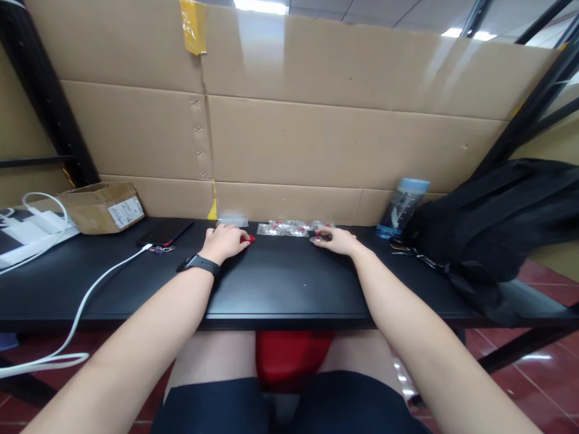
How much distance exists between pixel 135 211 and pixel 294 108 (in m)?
0.57

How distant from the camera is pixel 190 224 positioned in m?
0.58

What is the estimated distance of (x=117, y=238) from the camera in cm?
50.2

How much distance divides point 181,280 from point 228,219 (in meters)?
0.33

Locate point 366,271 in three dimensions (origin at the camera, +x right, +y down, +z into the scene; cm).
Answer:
(15.1, 14.1, 38.1)

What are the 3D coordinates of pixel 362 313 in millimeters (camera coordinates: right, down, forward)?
(133, 234, 358)

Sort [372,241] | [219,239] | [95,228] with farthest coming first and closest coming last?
[372,241] → [95,228] → [219,239]

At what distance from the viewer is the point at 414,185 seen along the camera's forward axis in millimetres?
535

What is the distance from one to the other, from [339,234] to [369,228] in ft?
0.87

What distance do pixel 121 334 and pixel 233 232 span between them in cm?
25.8

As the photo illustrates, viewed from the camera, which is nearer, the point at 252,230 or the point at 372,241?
the point at 252,230

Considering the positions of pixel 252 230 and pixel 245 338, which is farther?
pixel 252 230

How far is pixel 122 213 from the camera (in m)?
0.50

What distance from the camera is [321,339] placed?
1.741 ft

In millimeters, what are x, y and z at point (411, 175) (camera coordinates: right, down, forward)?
(375, -170, 600)

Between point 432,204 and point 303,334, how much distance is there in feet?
2.07

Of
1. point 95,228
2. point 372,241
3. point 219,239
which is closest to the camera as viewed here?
point 219,239

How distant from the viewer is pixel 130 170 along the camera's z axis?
20.29 inches

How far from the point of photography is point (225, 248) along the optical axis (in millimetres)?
381

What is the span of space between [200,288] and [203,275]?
27 mm

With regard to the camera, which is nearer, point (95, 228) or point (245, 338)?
point (245, 338)

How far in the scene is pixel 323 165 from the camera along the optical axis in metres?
0.56

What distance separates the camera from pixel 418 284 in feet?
1.61
